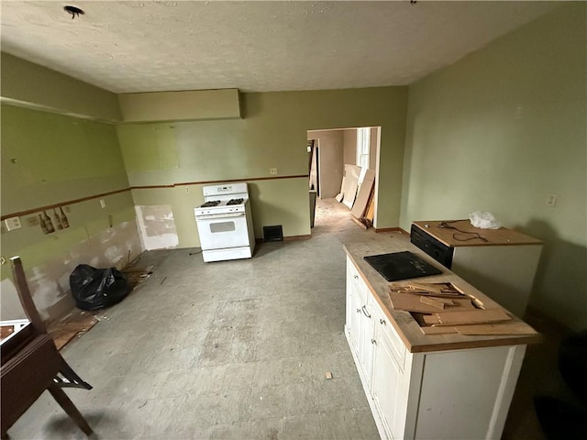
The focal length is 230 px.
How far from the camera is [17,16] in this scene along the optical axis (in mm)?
1467

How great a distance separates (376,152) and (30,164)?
15.2ft

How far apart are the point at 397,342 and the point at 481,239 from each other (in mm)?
1320

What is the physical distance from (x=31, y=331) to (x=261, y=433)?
1.37 metres

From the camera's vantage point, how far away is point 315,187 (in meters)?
7.84

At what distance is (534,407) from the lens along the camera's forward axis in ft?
4.55

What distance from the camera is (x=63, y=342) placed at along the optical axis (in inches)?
83.8

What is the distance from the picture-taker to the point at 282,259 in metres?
3.58

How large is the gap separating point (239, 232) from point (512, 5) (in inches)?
137

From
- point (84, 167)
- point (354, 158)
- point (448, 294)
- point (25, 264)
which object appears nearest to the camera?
point (448, 294)

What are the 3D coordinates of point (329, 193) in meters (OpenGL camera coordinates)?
(1.21, 0.87, -7.76)

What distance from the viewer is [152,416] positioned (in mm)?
1475

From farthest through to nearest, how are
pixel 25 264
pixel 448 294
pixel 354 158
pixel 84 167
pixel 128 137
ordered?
1. pixel 354 158
2. pixel 128 137
3. pixel 84 167
4. pixel 25 264
5. pixel 448 294

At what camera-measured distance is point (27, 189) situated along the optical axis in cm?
228

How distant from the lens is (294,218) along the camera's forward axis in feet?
14.0

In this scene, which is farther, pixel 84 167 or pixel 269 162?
pixel 269 162

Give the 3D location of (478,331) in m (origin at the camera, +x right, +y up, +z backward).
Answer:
(0.72, -0.43, -0.90)

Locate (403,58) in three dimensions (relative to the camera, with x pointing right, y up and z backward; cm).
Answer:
(119, 176, -252)

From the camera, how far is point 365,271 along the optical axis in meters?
1.40

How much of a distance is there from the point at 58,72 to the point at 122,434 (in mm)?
3238

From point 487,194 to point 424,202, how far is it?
118cm

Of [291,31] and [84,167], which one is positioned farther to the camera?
[84,167]

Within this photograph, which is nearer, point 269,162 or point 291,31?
point 291,31
